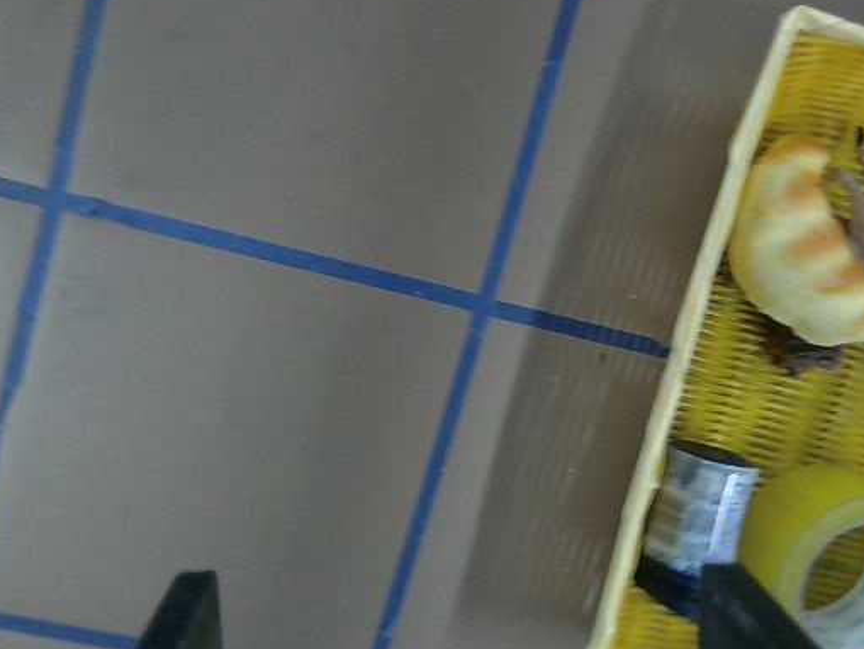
To reach the yellow basket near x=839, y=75, the hand has to go right.
The approach-axis offset between the TCP and the yellow basket is 28.9 cm.
